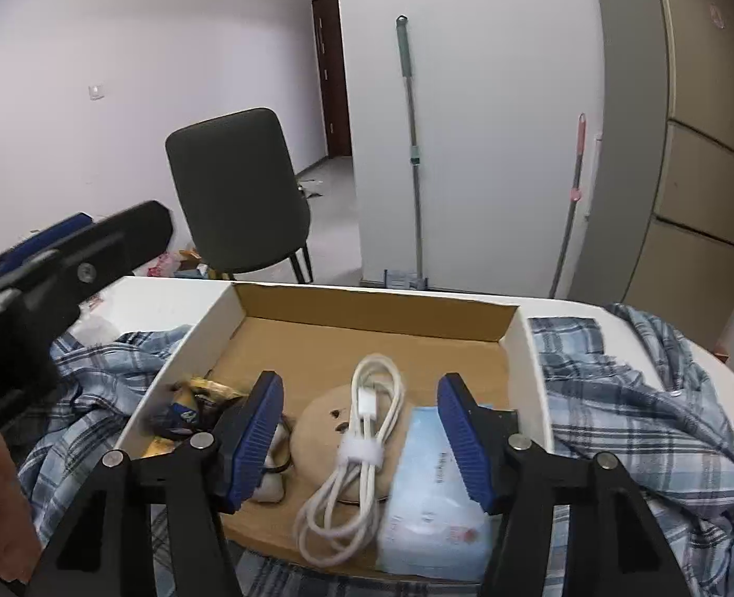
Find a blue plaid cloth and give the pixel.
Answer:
(636, 406)

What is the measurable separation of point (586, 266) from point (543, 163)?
0.431 m

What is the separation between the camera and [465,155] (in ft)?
3.486

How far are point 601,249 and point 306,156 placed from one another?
3.226 m

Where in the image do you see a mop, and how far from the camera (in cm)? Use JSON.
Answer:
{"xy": [414, 155], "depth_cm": 109.9}

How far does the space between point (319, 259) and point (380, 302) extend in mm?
1734

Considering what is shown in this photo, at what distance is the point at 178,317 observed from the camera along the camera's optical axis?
310 mm

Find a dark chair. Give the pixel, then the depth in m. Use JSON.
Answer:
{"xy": [238, 196], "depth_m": 0.877}

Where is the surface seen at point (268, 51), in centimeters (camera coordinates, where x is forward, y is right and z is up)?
(227.1, -90.6, 232.2)

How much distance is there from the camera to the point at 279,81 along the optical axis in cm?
256.1

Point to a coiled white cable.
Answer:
(361, 468)

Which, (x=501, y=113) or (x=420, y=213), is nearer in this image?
(x=501, y=113)

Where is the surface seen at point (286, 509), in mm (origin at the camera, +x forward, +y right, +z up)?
(154, -46, -123)

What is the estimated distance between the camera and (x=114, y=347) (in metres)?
0.218

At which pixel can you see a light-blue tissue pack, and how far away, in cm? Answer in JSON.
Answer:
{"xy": [432, 506], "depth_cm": 10.6}

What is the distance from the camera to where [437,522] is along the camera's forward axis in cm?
10.0

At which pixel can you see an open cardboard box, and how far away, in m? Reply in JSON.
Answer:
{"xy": [374, 307], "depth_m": 0.249}

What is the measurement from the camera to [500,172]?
105.8cm

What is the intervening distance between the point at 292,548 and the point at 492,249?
129.6 centimetres

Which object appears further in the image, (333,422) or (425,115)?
(425,115)

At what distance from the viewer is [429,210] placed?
1.238 metres

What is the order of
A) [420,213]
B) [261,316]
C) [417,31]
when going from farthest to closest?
[420,213], [417,31], [261,316]

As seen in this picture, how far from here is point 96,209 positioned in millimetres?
1188
